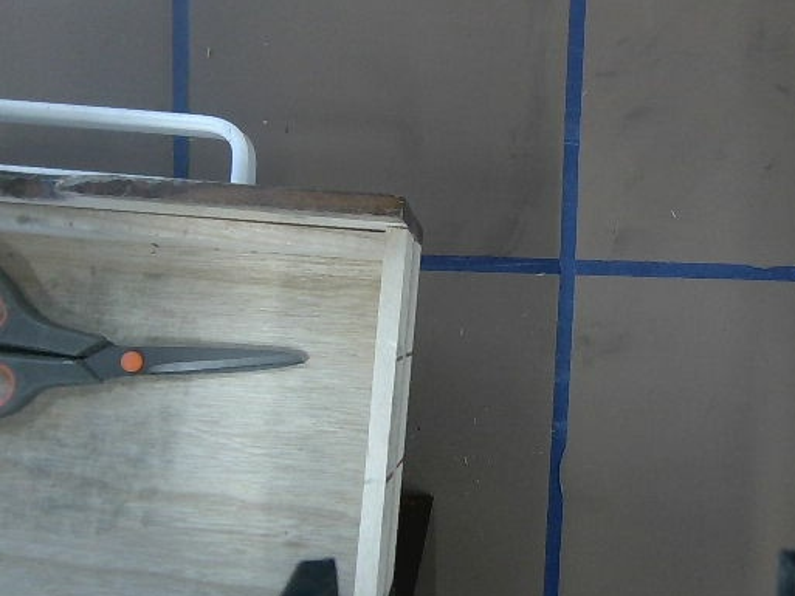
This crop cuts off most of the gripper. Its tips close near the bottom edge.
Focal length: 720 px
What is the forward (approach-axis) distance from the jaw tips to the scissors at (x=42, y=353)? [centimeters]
18.1cm

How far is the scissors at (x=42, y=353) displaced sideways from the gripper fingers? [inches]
Left 9.1in

